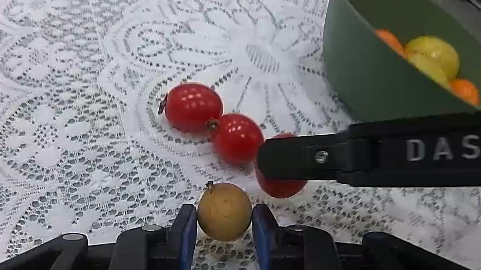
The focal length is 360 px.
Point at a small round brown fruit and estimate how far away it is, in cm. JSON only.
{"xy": [224, 210], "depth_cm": 14.0}
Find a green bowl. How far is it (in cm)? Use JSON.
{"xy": [362, 66], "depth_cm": 24.0}
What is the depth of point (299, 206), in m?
0.214
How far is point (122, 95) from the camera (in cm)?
23.5
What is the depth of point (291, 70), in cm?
30.2
